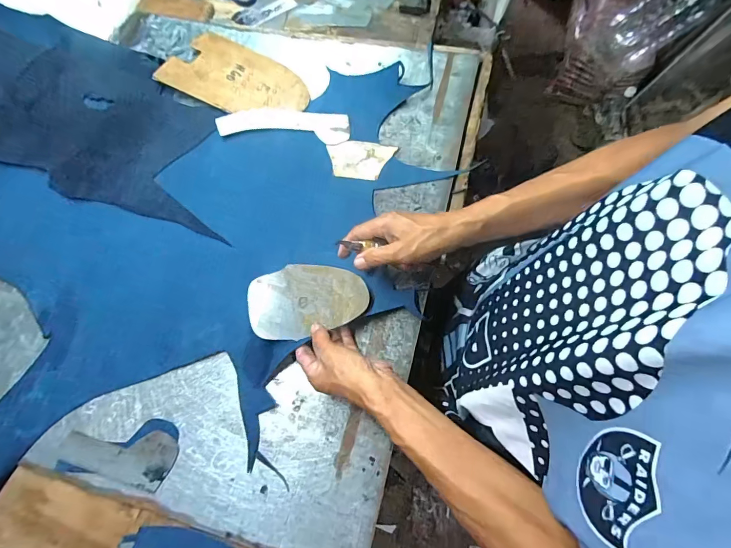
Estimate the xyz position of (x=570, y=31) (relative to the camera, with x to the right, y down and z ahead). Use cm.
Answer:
(94.0, -110.9, 176.8)

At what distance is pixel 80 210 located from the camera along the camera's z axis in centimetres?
59.1

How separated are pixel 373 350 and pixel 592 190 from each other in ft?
1.02

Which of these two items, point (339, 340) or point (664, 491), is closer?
point (664, 491)

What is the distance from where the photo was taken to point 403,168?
588 mm

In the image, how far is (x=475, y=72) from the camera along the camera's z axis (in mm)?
635

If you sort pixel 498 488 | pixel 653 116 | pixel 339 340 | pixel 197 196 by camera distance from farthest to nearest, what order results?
pixel 653 116
pixel 197 196
pixel 339 340
pixel 498 488

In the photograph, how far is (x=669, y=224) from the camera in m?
0.24

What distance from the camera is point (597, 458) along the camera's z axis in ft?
0.83

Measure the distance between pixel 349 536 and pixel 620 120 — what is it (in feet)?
6.01

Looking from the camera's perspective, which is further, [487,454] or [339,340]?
[339,340]

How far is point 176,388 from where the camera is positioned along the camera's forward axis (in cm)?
50.4

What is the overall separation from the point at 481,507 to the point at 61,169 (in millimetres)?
746

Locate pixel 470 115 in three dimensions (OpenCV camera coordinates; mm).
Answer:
(167, -252, 615)

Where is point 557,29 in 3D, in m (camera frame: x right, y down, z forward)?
(0.951, -1.213, 1.917)

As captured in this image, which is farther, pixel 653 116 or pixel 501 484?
pixel 653 116

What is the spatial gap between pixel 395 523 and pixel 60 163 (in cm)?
127.5

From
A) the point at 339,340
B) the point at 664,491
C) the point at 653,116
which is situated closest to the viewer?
the point at 664,491

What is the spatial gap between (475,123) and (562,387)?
18.49 inches

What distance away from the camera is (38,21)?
0.66 m

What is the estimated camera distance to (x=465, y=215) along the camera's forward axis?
424 millimetres

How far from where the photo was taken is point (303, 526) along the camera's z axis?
44.0cm

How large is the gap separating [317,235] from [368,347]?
7.13 inches
